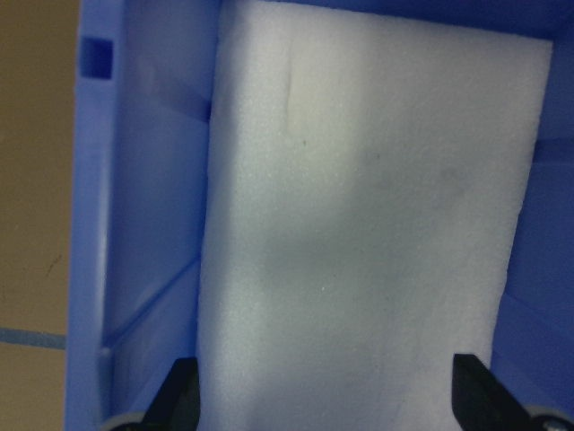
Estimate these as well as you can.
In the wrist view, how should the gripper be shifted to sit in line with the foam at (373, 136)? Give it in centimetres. right 3.2 centimeters / up 9.3 centimeters
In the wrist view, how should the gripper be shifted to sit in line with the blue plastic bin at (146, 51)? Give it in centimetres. left 5.9 centimeters / up 11.3 centimeters
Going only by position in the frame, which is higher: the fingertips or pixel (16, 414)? the fingertips
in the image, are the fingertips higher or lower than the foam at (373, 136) lower
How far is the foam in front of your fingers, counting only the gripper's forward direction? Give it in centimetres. 7.5 centimeters
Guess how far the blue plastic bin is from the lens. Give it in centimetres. 13.5 centimeters
